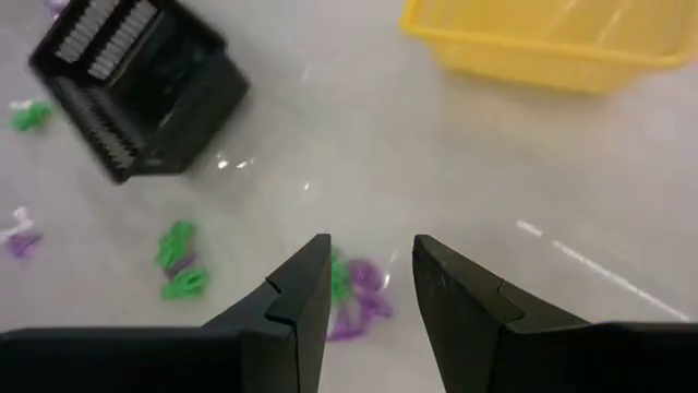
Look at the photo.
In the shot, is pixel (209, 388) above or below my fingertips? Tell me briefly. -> Pixel (209, 388) appears below the fingertips in the shot.
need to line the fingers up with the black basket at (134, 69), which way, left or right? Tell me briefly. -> Left, I think.
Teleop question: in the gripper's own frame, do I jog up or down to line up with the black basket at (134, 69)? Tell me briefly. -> It's up in the gripper's frame.
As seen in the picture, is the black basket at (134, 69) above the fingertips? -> Yes.
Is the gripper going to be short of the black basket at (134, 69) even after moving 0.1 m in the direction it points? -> yes
